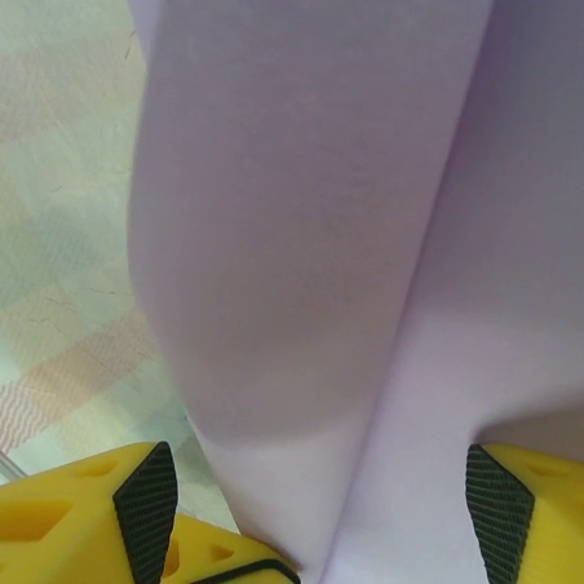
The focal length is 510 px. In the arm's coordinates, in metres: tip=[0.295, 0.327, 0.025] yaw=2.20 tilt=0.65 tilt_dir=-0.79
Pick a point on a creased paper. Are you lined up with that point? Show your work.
Creased paper: at (420, 222)
Going straight down, the gripper lands at: (373, 409)
Offset right in the picture ≈ 0.007 m
Offset up in the picture ≈ 0.044 m
Picture right, in the arm's axes = (cos(yaw), sin(yaw)) = (cos(2.20), sin(2.20)) = (-0.589, 0.808)
Picture up, in the arm's axes = (-sin(yaw), cos(yaw)) = (-0.808, -0.589)
Move = offset right * picture right + offset up * picture up = 0.007 * (-0.589, 0.808) + 0.044 * (-0.808, -0.589) = (-0.040, -0.020) m
Target = tip + move = (0.295, 0.327) + (-0.040, -0.020) = (0.255, 0.307) m
Length of the move = sqrt((-0.040)^2 + (-0.020)^2) = 0.045 m
Lined up (within 0.02 m)? 0.045 >= 0.02, so no
